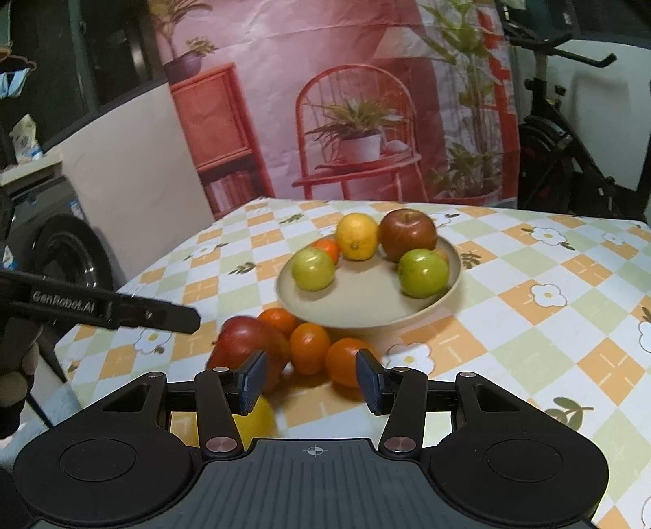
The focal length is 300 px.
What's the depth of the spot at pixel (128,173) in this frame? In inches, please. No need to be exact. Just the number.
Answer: 42
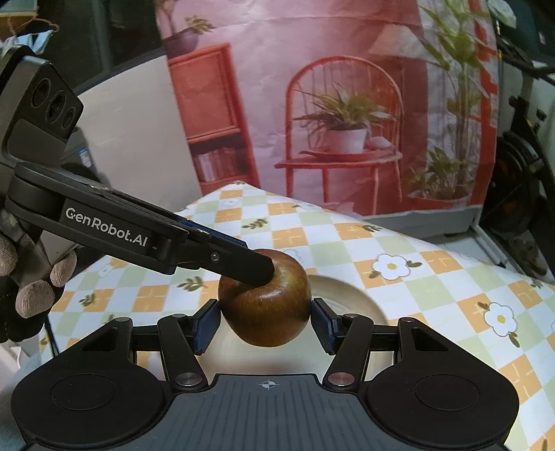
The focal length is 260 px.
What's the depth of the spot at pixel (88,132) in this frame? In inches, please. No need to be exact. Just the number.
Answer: 40
